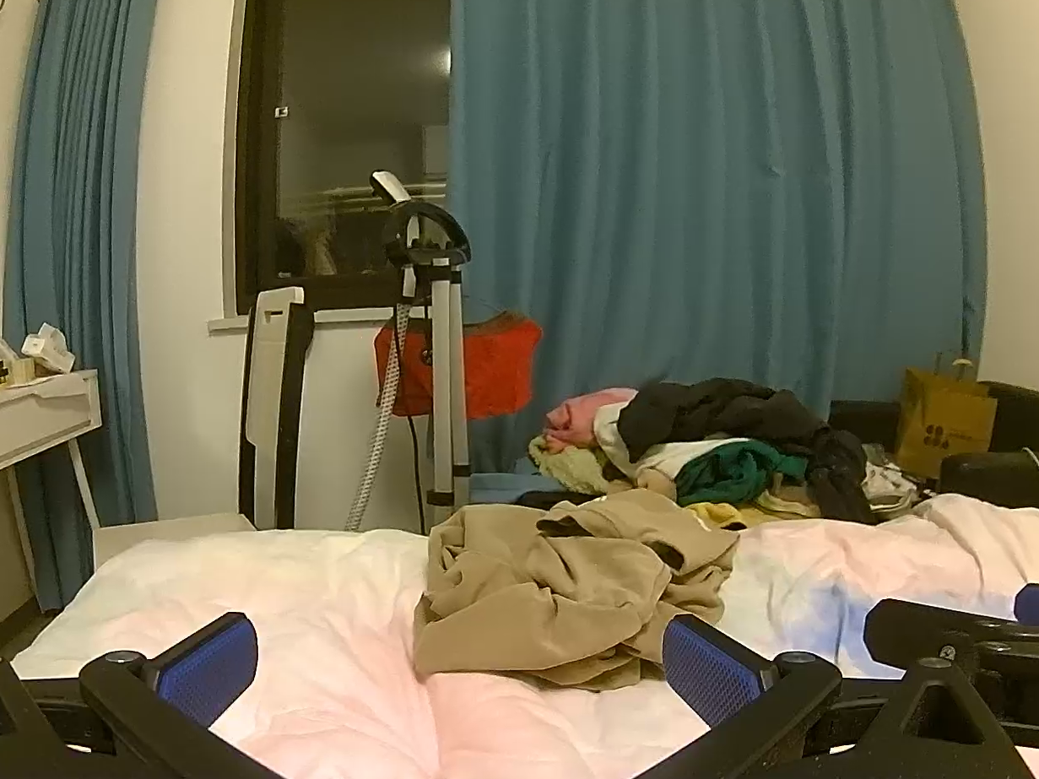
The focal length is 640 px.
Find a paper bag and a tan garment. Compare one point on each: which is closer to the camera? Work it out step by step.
Paper bag: at (945, 415), depth ≈ 139.0 cm
Tan garment: at (570, 594), depth ≈ 46.7 cm
Depths: 46.7 < 139.0
Closer: tan garment
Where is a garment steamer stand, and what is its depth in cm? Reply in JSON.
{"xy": [430, 267], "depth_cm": 107.1}
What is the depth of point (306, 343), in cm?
115.2
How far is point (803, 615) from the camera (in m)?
0.487
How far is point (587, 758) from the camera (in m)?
0.342
